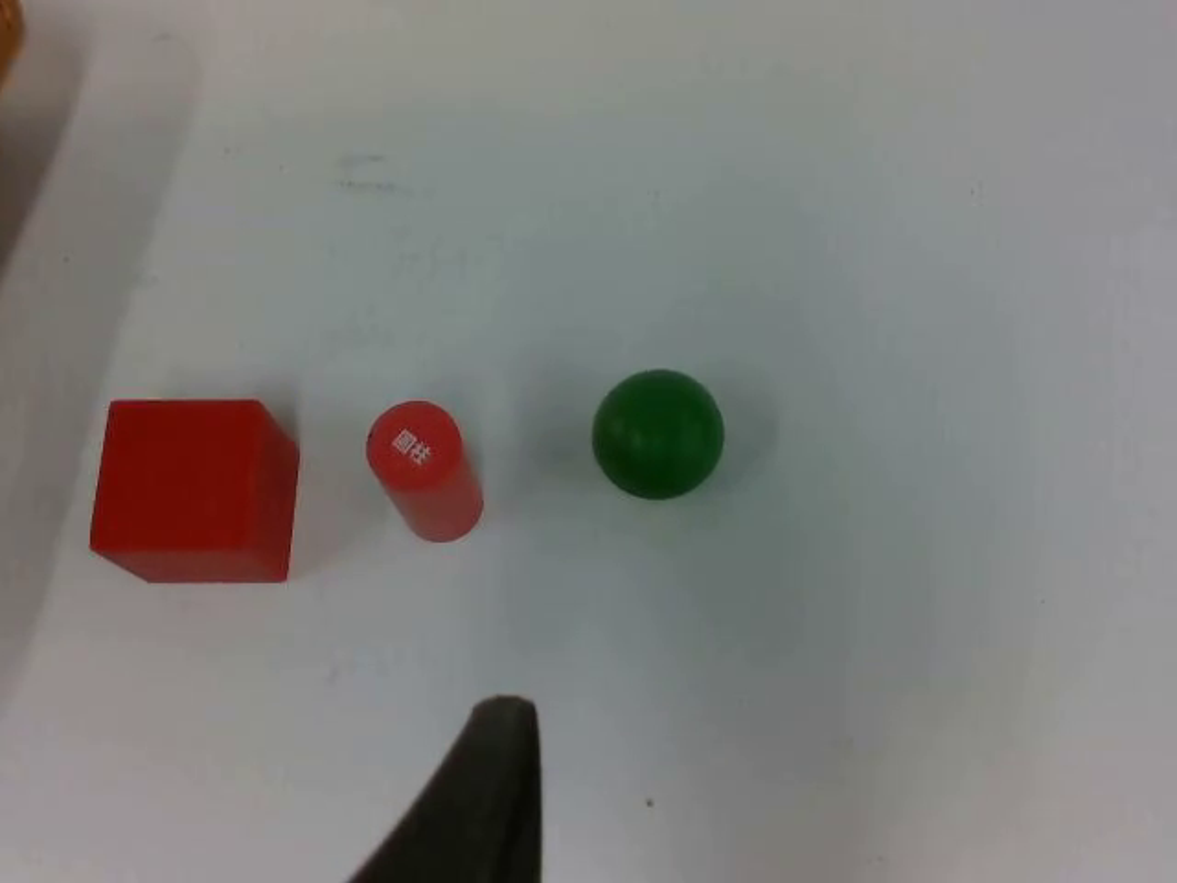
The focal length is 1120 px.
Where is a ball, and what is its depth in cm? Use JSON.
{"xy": [657, 433], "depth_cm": 36.4}
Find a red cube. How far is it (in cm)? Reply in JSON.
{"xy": [195, 490], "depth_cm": 35.0}
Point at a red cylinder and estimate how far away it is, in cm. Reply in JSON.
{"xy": [425, 471], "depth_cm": 33.7}
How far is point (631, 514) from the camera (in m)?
0.39
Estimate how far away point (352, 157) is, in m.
0.45
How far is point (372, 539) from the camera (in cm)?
39.4
